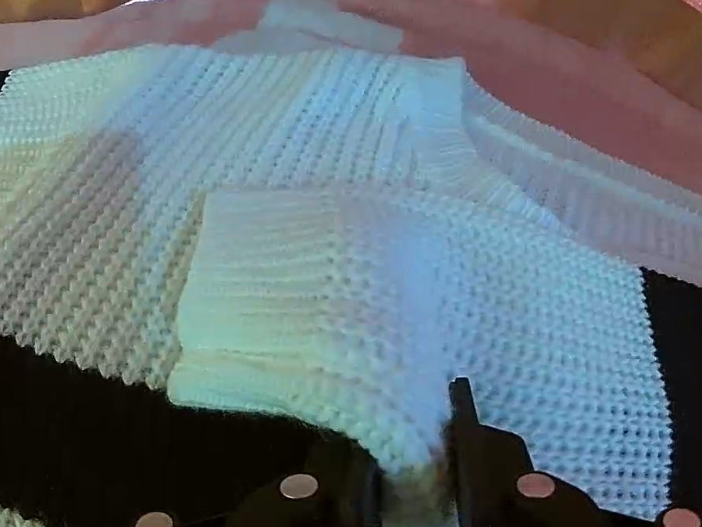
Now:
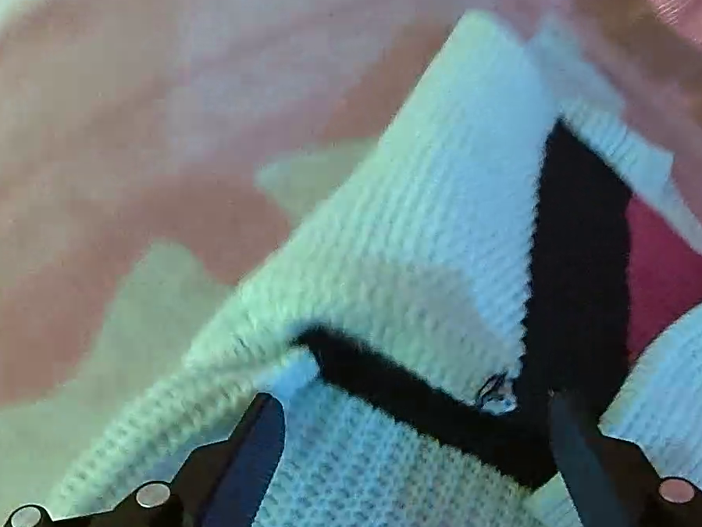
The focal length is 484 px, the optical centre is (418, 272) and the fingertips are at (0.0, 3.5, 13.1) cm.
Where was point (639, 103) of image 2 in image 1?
[422, 28]
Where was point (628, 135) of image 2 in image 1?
[385, 65]
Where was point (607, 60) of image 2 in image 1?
[362, 0]
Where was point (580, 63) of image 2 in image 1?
[337, 18]
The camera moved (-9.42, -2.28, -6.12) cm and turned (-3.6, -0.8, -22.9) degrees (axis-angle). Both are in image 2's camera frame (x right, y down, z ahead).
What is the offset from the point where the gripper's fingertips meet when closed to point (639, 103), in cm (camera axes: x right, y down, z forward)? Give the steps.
Match in image 1: (422, 28)
Lens distortion: too large to triangulate
Estimated depth ≈ 29.0 cm
Right of the camera ≈ 15.1 cm
Down from the camera ≈ -11.5 cm
Offset = (right, down, depth) − fingertips = (15.1, -11.5, 29.0) − (0.0, 3.5, 13.1) = (15.1, -15.0, 15.9) cm
Between the fingers? no
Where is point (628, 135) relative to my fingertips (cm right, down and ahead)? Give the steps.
Match in image 1: (385, 65)
Lens distortion: too large to triangulate
Estimated depth ≈ 25.1 cm
Right of the camera ≈ 12.0 cm
Down from the camera ≈ -7.8 cm
Offset = (right, down, depth) − fingertips = (12.0, -7.8, 25.1) − (0.0, 3.5, 13.1) = (12.0, -11.3, 12.0) cm
Between the fingers? no
